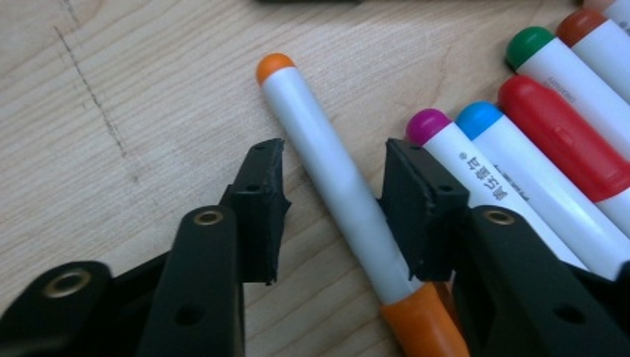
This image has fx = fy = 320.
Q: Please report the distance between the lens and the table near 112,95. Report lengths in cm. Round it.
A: 12 cm
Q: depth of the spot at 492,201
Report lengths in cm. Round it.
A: 10 cm
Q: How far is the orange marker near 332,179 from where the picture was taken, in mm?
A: 103 mm
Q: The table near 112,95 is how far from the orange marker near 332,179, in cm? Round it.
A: 9 cm
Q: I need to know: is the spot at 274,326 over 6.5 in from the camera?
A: no
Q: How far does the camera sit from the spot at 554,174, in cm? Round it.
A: 10 cm
